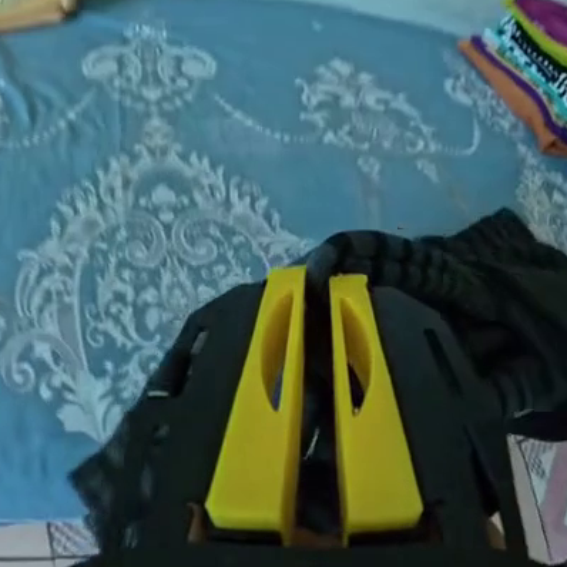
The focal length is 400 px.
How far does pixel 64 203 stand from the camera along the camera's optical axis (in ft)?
1.74

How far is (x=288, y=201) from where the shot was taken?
2.045 ft

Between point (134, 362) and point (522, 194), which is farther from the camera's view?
point (522, 194)

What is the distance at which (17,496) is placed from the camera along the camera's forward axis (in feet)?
1.17

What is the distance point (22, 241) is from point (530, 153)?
43.85 inches

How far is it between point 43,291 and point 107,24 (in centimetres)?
66.9

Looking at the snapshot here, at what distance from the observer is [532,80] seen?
0.89 m

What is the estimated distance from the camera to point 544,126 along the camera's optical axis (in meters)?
0.89

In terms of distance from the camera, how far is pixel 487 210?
731mm

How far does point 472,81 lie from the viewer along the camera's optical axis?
0.99 metres

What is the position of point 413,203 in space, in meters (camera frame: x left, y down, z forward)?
(-0.235, -0.146, 0.691)

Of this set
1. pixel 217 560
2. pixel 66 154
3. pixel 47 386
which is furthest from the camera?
pixel 66 154

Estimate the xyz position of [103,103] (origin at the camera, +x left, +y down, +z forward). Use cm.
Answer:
(32.8, -32.2, 64.1)

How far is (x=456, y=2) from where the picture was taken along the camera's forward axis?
3.373 ft

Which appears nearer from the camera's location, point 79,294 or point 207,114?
point 79,294

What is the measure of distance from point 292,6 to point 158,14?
37.2cm

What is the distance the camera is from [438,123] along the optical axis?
2.749 ft

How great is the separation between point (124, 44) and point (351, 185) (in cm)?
57.4

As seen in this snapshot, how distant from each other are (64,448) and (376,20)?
126.9 centimetres

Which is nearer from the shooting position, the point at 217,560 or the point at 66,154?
the point at 217,560

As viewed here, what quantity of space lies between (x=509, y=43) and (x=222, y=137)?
92.5cm

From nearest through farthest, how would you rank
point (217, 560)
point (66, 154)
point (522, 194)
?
point (217, 560), point (66, 154), point (522, 194)

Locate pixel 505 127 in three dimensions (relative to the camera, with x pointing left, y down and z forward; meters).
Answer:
(-0.582, -0.416, 0.912)
